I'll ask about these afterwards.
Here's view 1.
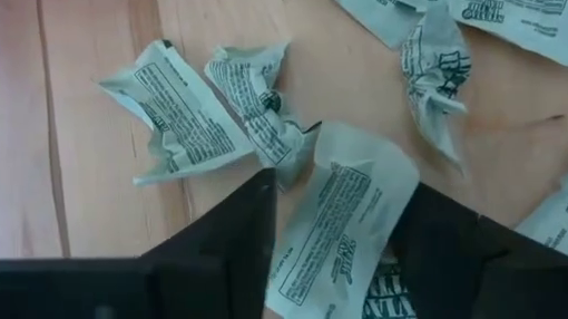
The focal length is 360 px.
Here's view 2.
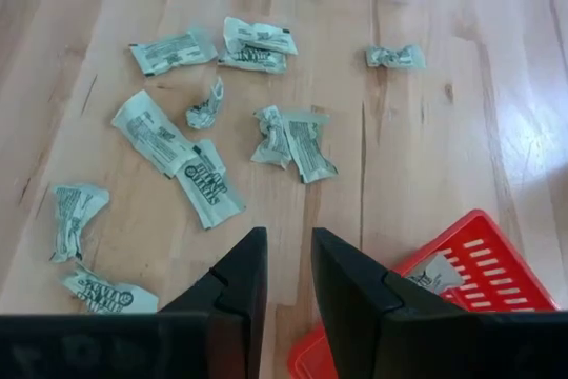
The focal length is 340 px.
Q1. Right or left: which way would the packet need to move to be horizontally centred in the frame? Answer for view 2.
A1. Right.

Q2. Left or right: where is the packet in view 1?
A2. Right.

